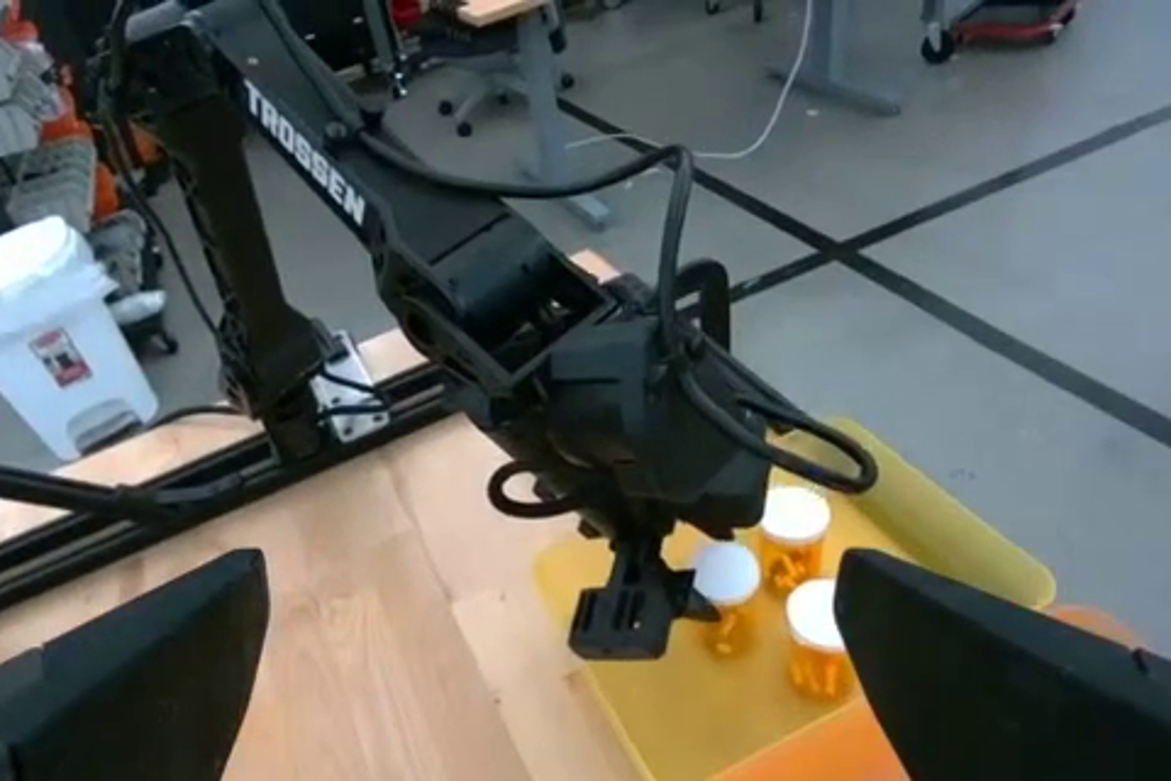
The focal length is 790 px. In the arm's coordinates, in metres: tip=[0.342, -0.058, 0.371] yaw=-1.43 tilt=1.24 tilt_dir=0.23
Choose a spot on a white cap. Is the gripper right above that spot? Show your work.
White cap: pixel (808, 606)
Going straight down, the gripper lands: below the image
Offset right in the image ≈ 0.106 m
Offset up in the image ≈ 0.212 m
Image right, in the arm's axes = (cos(yaw), sin(yaw)) = (cos(-1.43), sin(-1.43)) = (0.140, -0.990)
Image up, in the arm's axes = (-sin(yaw), cos(yaw)) = (0.990, 0.140)
Move = offset right × image right + offset up × image up = 0.106 × (0.140, -0.990) + 0.212 × (0.990, 0.140) = (0.225, -0.075) m
New position = tip + move = (0.342, -0.058) + (0.225, -0.075) = (0.567, -0.133) m
Length of the move = √(0.225² + (-0.075)²) = 0.237 m
Lined up (within 0.02 m)? 0.237 ≥ 0.02, so no
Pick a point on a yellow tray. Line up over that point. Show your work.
Yellow tray: pixel (701, 709)
Going straight down, the gripper lands: below the image
Offset right in the image ≈ 0.038 m
Offset up in the image ≈ 0.197 m
Image right, in the arm's axes = (cos(yaw), sin(yaw)) = (cos(-1.43), sin(-1.43)) = (0.140, -0.990)
Image up, in the arm's axes = (-sin(yaw), cos(yaw)) = (0.990, 0.140)
Move = offset right × image right + offset up × image up = 0.038 × (0.140, -0.990) + 0.197 × (0.990, 0.140) = (0.200, -0.010) m
New position = tip + move = (0.342, -0.058) + (0.200, -0.010) = (0.542, -0.068) m
Length of the move = √(0.200² + (-0.010)²) = 0.200 m
Lined up before the move (within 0.02 m)? 0.200 ≥ 0.02, so no
